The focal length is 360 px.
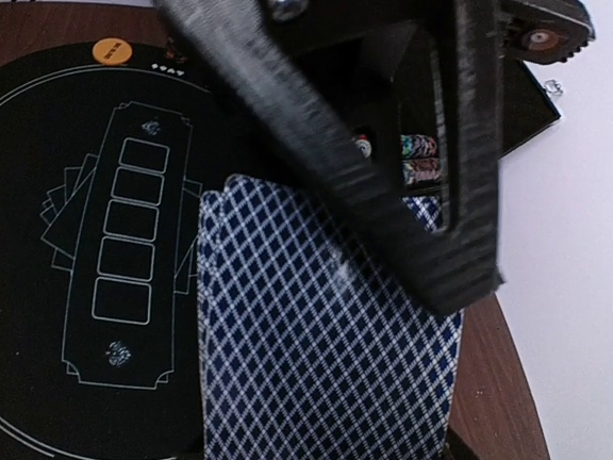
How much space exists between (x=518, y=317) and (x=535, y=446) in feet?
0.736

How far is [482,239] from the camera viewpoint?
2.45 inches

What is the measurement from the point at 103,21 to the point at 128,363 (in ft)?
1.336

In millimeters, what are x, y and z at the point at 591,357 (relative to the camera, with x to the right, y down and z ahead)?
(433, 194, 409)

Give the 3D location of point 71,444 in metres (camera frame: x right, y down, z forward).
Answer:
(-0.165, 0.148, 0.185)

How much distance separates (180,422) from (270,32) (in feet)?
0.875

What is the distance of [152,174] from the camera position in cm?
31.5

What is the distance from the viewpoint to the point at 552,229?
462 millimetres

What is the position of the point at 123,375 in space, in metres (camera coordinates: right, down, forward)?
(-0.135, 0.106, 0.229)

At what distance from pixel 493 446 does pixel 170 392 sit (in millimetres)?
418

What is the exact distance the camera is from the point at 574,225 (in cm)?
43.4

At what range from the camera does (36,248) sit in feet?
0.757

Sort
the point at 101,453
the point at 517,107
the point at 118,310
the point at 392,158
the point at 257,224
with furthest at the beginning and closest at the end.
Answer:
the point at 517,107
the point at 118,310
the point at 101,453
the point at 392,158
the point at 257,224

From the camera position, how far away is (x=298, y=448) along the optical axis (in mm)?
65

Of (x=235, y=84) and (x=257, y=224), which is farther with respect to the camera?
(x=257, y=224)

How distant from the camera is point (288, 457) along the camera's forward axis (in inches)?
2.53

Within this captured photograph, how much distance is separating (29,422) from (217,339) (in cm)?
23.4

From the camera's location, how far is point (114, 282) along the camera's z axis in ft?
0.841

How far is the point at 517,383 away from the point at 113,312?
559 millimetres

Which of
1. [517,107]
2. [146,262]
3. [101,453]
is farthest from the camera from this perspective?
[517,107]

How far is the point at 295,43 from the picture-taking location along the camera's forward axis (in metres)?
0.061

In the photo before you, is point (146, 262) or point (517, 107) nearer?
point (146, 262)

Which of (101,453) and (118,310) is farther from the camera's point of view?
(118,310)
